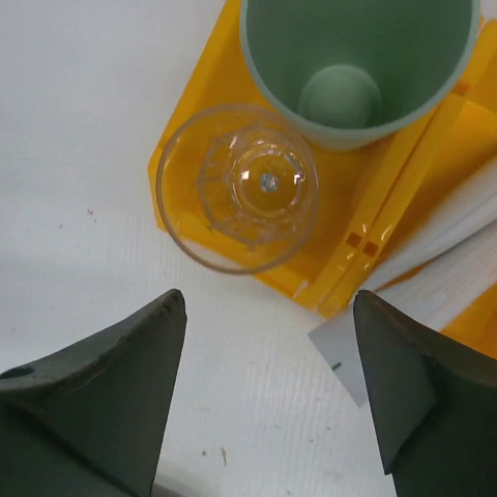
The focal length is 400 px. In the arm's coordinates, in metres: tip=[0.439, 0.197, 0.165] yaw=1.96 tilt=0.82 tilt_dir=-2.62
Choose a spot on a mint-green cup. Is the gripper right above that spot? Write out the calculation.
Mint-green cup: at (351, 69)
Where the gripper would land: (294, 268)
Error right in the image ~ 0.034 m
Error up in the image ~ 0.129 m
Image right, in the arm's axes = (cos(yaw), sin(yaw)) = (cos(1.96), sin(1.96)) = (-0.379, 0.925)
Image up, in the arm's axes = (-sin(yaw), cos(yaw)) = (-0.925, -0.379)
Move = error right * image right + error up * image up = 0.034 * (-0.379, 0.925) + 0.129 * (-0.925, -0.379) = (-0.132, -0.017) m
New position = tip + move = (0.439, 0.197) + (-0.132, -0.017) = (0.307, 0.180) m
Distance to move = sqrt((-0.132)**2 + (-0.017)**2) = 0.133 m
Lined up (within 0.02 m)? 0.133 >= 0.02, so no
